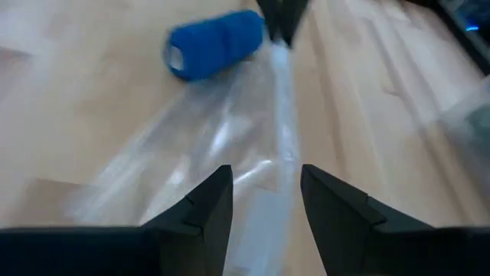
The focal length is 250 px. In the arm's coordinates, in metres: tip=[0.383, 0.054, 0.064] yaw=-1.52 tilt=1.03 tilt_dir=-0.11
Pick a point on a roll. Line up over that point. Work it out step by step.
Roll: at (215, 44)
Where the gripper would land: (232, 228)
Gap right in the image ≈ -0.029 m
Gap up in the image ≈ 0.138 m
Image right, in the arm's axes = (cos(yaw), sin(yaw)) = (cos(-1.52), sin(-1.52)) = (0.051, -0.999)
Image up, in the arm's axes = (-sin(yaw), cos(yaw)) = (0.999, 0.051)
Move = gap right · image right + gap up · image up = -0.029 · (0.051, -0.999) + 0.138 · (0.999, 0.051) = (0.136, 0.036) m
Goal = tip + move = (0.383, 0.054) + (0.136, 0.036) = (0.519, 0.090) m
Length of the move = √(0.136² + 0.036²) = 0.141 m
Lined up already (within 0.02 m)? 0.141 ≥ 0.02, so no
